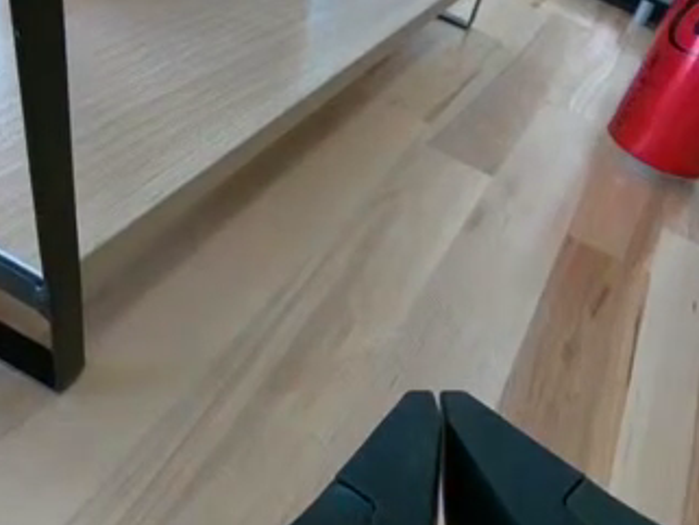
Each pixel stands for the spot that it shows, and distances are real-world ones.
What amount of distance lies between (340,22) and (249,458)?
0.216 meters

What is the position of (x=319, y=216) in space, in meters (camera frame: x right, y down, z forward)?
(-0.012, -0.019, 0.295)

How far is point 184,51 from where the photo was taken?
0.905ft

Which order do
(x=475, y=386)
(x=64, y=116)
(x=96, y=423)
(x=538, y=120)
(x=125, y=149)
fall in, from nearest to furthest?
(x=64, y=116)
(x=96, y=423)
(x=125, y=149)
(x=475, y=386)
(x=538, y=120)

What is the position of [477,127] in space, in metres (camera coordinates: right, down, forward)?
(0.071, -0.074, 0.392)

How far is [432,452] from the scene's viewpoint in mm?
81

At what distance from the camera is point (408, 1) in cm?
38.2

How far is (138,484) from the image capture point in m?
0.187

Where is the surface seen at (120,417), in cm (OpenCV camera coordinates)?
(-6.5, 4.4, 20.1)

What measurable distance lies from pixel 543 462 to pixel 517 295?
0.712 feet

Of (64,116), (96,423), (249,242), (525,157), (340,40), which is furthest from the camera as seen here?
(525,157)

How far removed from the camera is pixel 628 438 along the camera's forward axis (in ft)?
0.796

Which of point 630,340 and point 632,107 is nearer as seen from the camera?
point 630,340

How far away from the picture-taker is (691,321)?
0.305m

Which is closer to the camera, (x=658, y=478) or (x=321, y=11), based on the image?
(x=658, y=478)

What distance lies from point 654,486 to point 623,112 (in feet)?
0.834

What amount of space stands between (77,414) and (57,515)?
0.101ft

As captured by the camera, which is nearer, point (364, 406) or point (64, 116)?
point (64, 116)

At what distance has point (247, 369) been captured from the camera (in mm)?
225

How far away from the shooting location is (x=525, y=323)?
276 mm

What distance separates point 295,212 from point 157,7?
0.101 metres

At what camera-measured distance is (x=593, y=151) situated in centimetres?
40.8
